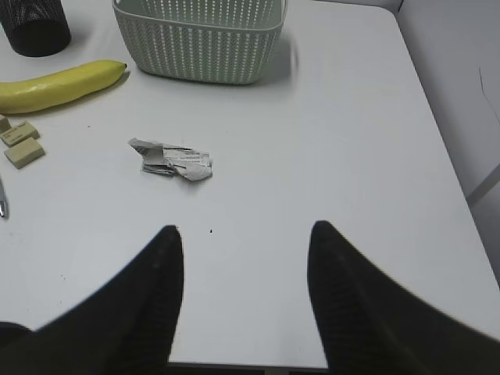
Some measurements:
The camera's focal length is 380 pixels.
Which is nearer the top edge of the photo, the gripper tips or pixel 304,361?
The gripper tips are closer to the top edge than pixel 304,361.
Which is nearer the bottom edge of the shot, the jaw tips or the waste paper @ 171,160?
The jaw tips are nearer the bottom of the shot than the waste paper @ 171,160.
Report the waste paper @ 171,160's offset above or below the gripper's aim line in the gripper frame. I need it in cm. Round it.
Go 8 centimetres down.
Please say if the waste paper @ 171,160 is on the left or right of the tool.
I'm going with left.
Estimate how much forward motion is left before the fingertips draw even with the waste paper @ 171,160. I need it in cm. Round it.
It's 28 centimetres.
